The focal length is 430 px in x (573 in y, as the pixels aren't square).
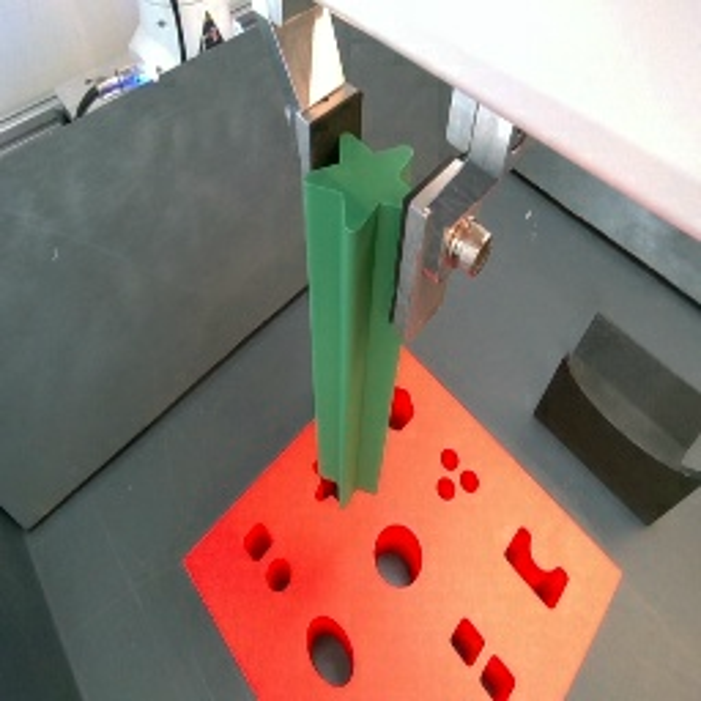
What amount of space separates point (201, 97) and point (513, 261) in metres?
0.37

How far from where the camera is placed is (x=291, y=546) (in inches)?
12.61

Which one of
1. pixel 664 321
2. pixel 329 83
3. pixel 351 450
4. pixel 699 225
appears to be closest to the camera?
pixel 699 225

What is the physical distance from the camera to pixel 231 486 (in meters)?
0.39

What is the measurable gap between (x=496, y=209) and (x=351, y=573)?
41.4 cm

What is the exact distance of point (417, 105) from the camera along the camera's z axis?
0.55m

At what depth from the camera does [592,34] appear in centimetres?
6.5

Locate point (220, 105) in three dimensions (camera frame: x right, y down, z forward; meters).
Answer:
(-0.114, -0.175, 0.401)

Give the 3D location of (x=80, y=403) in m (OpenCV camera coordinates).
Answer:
(-0.228, 0.033, 0.371)

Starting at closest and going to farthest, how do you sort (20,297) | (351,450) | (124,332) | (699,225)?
(699,225) → (351,450) → (20,297) → (124,332)

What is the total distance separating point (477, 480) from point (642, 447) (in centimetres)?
13.8

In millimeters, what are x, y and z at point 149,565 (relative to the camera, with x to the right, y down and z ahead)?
(-163, 135, 360)

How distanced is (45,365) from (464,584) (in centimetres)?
35.4

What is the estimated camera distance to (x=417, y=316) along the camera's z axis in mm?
135

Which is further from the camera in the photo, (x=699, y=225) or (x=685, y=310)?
(x=685, y=310)

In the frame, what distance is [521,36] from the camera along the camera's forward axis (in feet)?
0.23

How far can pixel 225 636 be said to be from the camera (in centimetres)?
29.2

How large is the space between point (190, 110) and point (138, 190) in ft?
0.24

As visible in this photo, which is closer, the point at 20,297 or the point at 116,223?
the point at 20,297

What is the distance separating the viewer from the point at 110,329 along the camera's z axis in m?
0.38

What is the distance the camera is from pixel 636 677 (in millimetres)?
325

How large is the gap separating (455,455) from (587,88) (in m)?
0.31

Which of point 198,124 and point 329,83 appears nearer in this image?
point 329,83
